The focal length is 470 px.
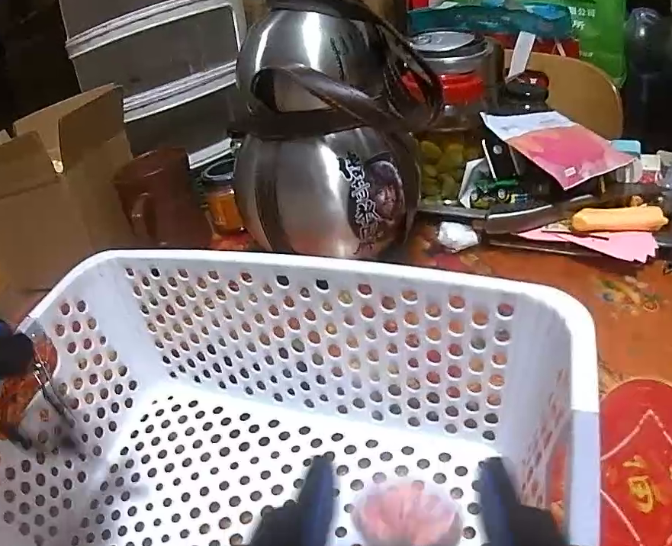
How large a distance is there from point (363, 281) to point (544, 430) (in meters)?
0.109

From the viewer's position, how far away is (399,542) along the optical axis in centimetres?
21.1

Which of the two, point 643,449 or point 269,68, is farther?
point 269,68

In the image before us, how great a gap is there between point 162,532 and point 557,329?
0.247 m

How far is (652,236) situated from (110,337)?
48.3 centimetres

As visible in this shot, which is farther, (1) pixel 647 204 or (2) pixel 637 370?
(1) pixel 647 204

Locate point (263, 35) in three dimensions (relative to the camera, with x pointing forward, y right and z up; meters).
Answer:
(0.323, -0.060, 0.182)

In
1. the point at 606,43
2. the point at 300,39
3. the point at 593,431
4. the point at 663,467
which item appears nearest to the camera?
the point at 593,431

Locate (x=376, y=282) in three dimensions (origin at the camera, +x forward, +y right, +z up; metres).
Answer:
(0.223, 0.019, -0.005)

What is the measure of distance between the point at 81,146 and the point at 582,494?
0.489m

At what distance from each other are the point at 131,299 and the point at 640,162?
52.0 cm

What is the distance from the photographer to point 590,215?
38.2 cm

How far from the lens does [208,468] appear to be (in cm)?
27.1

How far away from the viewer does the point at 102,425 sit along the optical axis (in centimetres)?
29.0

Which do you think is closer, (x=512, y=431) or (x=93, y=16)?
(x=512, y=431)

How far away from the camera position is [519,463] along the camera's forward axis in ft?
0.724

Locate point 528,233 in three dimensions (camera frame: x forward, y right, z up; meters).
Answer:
(0.407, 0.176, 0.040)

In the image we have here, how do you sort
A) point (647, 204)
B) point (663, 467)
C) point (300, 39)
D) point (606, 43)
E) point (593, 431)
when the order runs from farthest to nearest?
point (606, 43) > point (647, 204) > point (300, 39) > point (663, 467) > point (593, 431)

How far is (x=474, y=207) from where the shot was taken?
1.438 feet

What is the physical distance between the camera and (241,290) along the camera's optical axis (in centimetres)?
26.2

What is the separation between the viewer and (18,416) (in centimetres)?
22.6

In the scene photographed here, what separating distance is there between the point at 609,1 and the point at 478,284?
2.772ft

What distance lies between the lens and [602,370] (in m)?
0.291
